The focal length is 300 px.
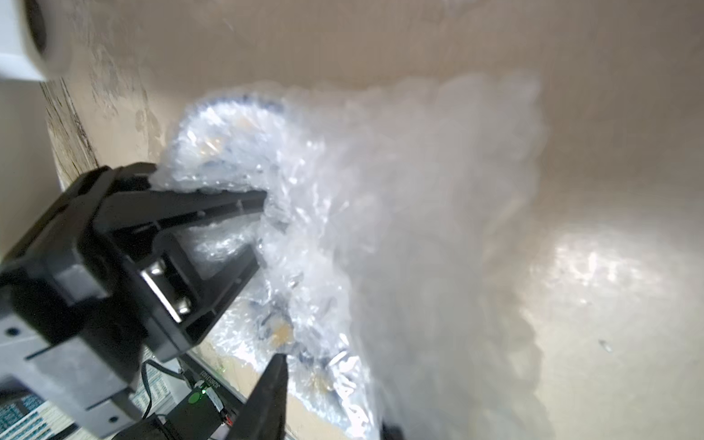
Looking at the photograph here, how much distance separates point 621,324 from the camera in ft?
0.352

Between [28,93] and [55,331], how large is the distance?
0.082 metres

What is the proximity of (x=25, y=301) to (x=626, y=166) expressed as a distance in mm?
172

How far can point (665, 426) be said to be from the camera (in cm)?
11.5

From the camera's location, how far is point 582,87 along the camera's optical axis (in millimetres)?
86

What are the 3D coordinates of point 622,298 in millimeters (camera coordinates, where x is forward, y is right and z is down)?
(103, 85, 23)

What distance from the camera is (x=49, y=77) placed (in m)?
0.092

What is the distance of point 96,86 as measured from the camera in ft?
0.868

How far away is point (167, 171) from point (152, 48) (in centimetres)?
13.0

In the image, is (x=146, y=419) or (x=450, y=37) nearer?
(x=450, y=37)

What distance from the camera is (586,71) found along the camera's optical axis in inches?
3.29

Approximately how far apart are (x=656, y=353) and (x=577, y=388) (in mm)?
31

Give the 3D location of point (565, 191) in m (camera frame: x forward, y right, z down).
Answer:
(0.098, 0.066, -0.009)

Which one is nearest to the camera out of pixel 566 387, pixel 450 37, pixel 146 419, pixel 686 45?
pixel 686 45

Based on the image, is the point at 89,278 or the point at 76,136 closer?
the point at 89,278

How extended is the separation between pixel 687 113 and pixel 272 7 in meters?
0.141

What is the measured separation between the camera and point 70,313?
3.65 inches

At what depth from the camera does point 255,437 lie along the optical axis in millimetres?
65

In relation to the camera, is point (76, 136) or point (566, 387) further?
point (76, 136)

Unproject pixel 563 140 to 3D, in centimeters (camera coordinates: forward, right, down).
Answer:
(9.3, 6.2, -2.2)

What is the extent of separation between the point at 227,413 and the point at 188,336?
0.402 metres

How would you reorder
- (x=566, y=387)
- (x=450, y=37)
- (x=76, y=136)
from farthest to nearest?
1. (x=76, y=136)
2. (x=566, y=387)
3. (x=450, y=37)

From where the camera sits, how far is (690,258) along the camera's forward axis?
0.296 feet
